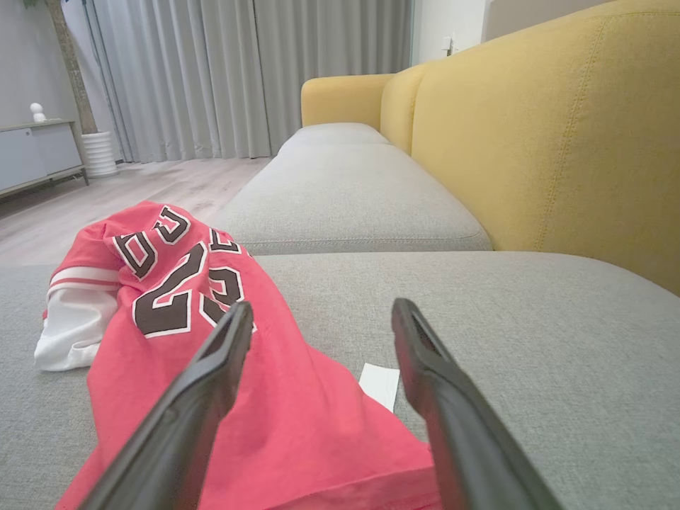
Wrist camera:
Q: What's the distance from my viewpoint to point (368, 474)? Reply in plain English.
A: 156 mm, roughly.
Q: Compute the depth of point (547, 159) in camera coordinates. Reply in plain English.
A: Point (547, 159) sits about 557 mm away.
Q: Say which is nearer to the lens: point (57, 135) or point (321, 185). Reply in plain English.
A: Going with point (321, 185).
